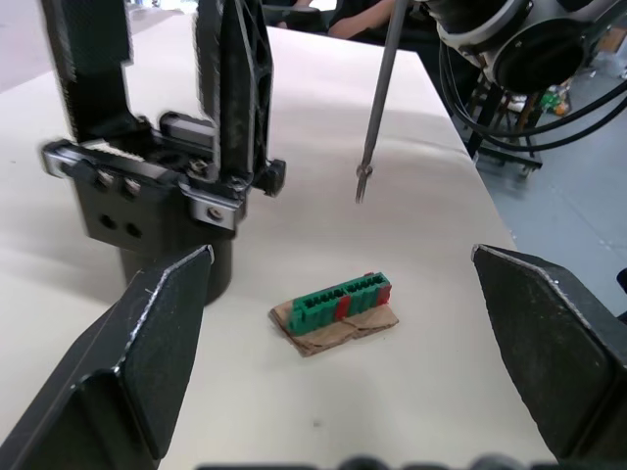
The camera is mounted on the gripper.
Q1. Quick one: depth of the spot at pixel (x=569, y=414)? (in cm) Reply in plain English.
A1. The camera is separated from the spot at pixel (x=569, y=414) by 6.4 cm.

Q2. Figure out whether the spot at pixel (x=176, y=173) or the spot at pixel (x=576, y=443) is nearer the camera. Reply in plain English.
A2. Comparing how far the spot at pixel (x=576, y=443) and the spot at pixel (x=176, y=173) are from the camera, the nearer is the spot at pixel (x=576, y=443).

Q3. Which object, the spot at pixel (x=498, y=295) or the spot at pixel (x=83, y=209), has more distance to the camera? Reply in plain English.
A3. Seen from the camera, of the spot at pixel (x=498, y=295) and the spot at pixel (x=83, y=209) the further one is the spot at pixel (x=83, y=209).

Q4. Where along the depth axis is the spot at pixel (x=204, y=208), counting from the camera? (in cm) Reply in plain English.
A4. Measured from the camera, the spot at pixel (x=204, y=208) is 12.9 cm away.

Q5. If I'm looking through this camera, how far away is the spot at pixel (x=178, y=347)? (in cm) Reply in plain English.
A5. The camera is separated from the spot at pixel (x=178, y=347) by 7.6 cm.

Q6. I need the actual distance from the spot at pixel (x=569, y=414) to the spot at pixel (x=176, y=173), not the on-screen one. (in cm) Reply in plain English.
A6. The vector from the spot at pixel (x=569, y=414) to the spot at pixel (x=176, y=173) has a length of 12.0 cm.

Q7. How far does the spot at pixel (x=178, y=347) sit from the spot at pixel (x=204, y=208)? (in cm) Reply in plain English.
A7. The direct distance between the spot at pixel (x=204, y=208) and the spot at pixel (x=178, y=347) works out to 6.2 cm.

